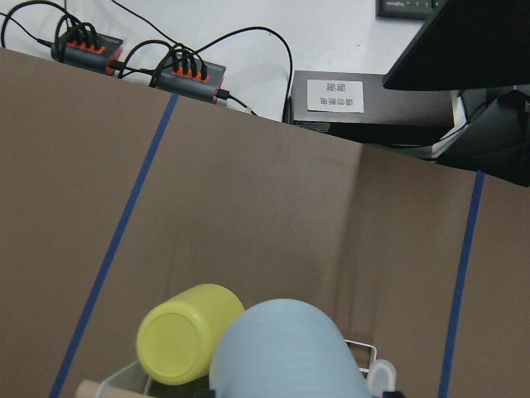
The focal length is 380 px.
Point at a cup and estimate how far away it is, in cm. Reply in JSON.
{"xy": [179, 336], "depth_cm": 27.2}
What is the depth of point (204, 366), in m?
0.272
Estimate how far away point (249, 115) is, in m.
0.492
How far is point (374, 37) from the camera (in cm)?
65.2
